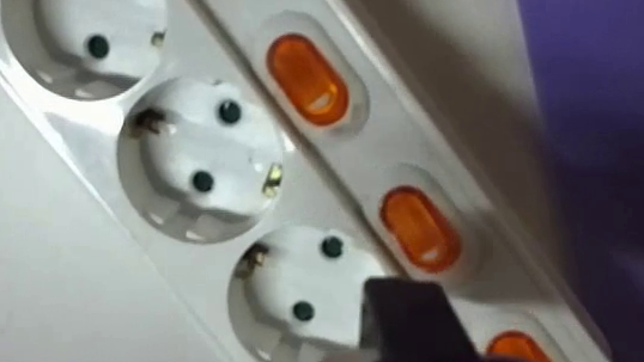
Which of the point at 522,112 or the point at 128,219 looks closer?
the point at 128,219

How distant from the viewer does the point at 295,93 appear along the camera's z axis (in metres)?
0.195

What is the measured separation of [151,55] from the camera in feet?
0.685

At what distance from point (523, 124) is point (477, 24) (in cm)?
2.8

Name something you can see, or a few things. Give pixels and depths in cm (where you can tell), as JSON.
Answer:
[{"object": "end switch", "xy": [526, 356]}, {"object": "end socket", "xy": [298, 296], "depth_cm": 21.6}]

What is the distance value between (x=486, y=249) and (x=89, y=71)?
0.103 m

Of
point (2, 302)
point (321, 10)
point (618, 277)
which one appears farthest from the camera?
point (2, 302)

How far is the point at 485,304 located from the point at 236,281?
59 millimetres

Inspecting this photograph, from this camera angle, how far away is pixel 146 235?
0.207m

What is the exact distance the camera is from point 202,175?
8.53 inches

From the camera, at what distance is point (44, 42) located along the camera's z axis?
0.691ft

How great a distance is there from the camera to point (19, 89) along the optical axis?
20.6cm

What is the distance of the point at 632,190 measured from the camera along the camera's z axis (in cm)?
23.0

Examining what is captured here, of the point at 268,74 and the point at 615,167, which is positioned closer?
the point at 268,74

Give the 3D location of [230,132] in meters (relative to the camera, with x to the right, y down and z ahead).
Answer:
(-0.022, -0.012, 0.211)

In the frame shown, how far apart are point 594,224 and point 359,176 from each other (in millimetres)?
72

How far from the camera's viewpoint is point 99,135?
0.205 metres

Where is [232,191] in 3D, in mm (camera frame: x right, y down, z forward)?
(-22, 3, 213)
